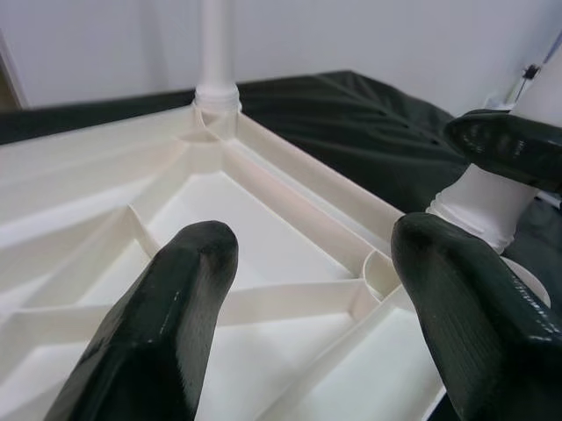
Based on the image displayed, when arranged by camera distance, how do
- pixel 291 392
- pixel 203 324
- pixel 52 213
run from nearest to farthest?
pixel 203 324 → pixel 291 392 → pixel 52 213

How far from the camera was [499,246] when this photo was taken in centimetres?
27.5

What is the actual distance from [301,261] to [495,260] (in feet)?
0.659

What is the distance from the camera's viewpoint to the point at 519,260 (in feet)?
1.074

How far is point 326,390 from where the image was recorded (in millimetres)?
189

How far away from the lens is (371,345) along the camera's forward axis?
0.699ft

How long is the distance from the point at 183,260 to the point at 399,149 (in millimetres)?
436

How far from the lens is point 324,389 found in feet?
0.622

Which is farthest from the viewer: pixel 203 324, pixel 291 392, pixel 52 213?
pixel 52 213

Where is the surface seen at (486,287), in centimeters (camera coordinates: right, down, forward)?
(3.6, 1.4, 6.3)

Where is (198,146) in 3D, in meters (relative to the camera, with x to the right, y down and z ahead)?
(-0.083, -0.061, 0.342)

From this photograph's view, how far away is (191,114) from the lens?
1.195ft

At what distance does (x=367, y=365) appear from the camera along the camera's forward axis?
0.203 m

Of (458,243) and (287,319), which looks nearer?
(458,243)

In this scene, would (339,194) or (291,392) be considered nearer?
(291,392)

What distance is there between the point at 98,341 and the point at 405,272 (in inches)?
2.80

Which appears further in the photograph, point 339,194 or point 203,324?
point 339,194

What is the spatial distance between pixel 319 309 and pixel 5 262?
192 mm

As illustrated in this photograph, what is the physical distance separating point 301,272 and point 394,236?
0.527ft

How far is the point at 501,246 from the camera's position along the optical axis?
0.277m

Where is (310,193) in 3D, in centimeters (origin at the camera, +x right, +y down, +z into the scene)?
(2.3, -1.6, 32.8)

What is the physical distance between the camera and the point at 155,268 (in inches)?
2.73

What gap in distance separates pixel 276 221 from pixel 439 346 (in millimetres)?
231
